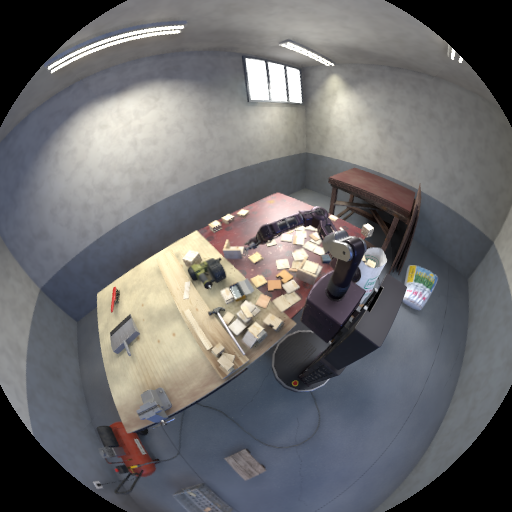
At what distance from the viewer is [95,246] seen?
5.139ft

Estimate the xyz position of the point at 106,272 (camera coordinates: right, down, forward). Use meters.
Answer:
(-2.147, 0.237, 1.818)

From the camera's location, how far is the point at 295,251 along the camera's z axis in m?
1.28

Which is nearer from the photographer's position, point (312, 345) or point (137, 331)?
point (137, 331)

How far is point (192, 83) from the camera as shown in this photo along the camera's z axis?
1.28m

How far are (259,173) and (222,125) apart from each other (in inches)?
43.39

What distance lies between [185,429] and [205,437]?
7.71 inches

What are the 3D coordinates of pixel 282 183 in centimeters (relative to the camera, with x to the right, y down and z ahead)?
(54.1, -147.9, 328.5)

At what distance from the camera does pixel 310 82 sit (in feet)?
6.56

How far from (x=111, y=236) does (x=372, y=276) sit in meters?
3.01

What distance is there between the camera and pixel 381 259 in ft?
4.69

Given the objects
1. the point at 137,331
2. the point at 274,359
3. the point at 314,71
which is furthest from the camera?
the point at 314,71

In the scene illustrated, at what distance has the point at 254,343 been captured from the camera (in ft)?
2.61

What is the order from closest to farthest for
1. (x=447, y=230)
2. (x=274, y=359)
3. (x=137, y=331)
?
(x=137, y=331) → (x=274, y=359) → (x=447, y=230)

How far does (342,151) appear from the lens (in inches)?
101.34

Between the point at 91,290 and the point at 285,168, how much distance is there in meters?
4.05

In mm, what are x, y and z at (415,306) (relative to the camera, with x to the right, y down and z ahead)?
(1864, 590, 1343)

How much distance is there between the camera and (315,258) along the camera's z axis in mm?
1221

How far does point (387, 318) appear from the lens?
33.1cm

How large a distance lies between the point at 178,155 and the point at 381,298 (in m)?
2.40

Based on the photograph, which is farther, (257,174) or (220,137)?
(257,174)

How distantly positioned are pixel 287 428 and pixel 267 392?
1.270ft
